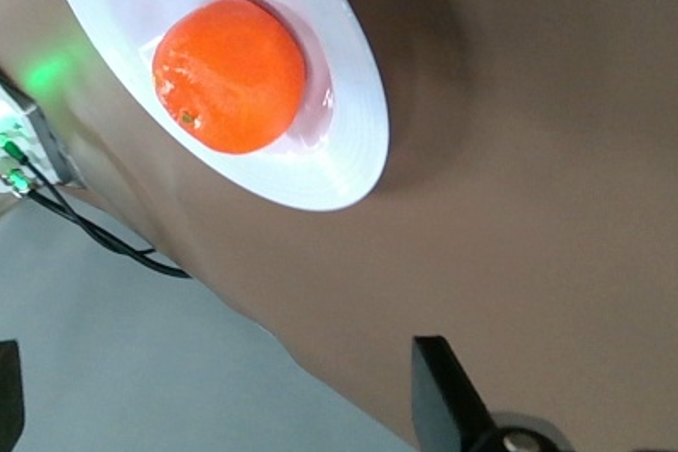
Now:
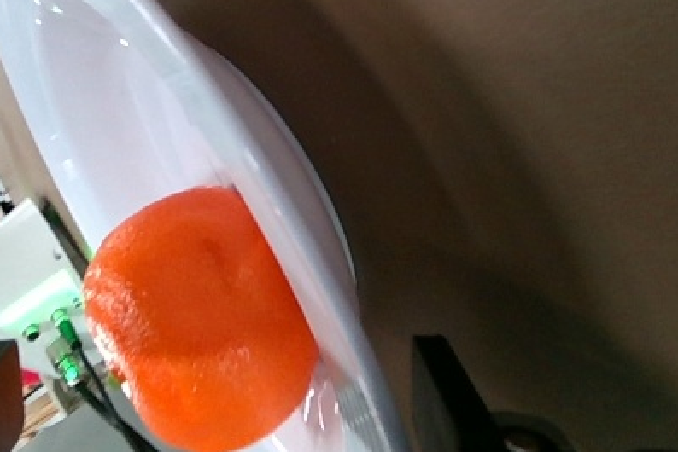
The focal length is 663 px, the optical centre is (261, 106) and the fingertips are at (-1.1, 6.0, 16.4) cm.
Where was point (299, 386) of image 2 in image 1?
[296, 105]
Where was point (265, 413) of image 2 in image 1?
[278, 123]
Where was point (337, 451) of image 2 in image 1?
[324, 129]
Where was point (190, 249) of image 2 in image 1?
[240, 33]
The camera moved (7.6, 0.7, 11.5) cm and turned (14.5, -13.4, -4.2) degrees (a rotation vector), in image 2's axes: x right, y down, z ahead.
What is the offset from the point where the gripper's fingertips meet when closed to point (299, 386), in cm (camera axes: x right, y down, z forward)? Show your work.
In image 1: (296, 105)
Lens distortion: small
Without the rotation = (296, 105) rotated by (-14.5, 13.4, 4.2) degrees = (455, 290)
Parallax in x = 455 - 299 = 156 px
Pixels from centre = 455 - 261 = 194 px
Depth = (focal length * move right - pixels from centre * move ahead) / parallax = (663 * 7.6 - 194 * 11.5) / 156 = (5038.8 - 2231) / 156 = 2807.8 / 156 = 18.0 cm
Right of the camera = (x - centre x) * depth / focal length = (299 - 261) * 18.0 / 663 = 1.0 cm
Down from the camera = (y - centre y) * depth / focal length = (386 - 106) * 18.0 / 663 = 7.6 cm
From the fingertips = (right, down, depth) - fingertips = (1.0, 7.6, 18.0) - (-1.1, 6.0, 16.4) = (2.1, 1.6, 1.6) cm
Is that point where the fingertips would close? no
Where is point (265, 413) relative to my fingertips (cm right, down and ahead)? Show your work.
In image 1: (278, 123)
Lens distortion: small
Without the rotation = (278, 123) rotated by (-14.5, 13.4, 4.2) degrees = (434, 307)
Parallax in x = 434 - 265 = 169 px
Pixels from centre = 434 - 261 = 173 px
Depth = (focal length * move right - pixels from centre * move ahead) / parallax = (663 * 7.6 - 173 * 11.5) / 169 = (5038.8 - 1989.5) / 169 = 3049.3 / 169 = 18.0 cm
Right of the camera = (x - centre x) * depth / focal length = (265 - 261) * 18.0 / 663 = 0.1 cm
Down from the camera = (y - centre y) * depth / focal length = (413 - 106) * 18.0 / 663 = 8.3 cm
From the fingertips = (right, down, depth) - fingertips = (0.1, 8.3, 18.0) - (-1.1, 6.0, 16.4) = (1.2, 2.3, 1.6) cm
Is that point where the fingertips would close? no
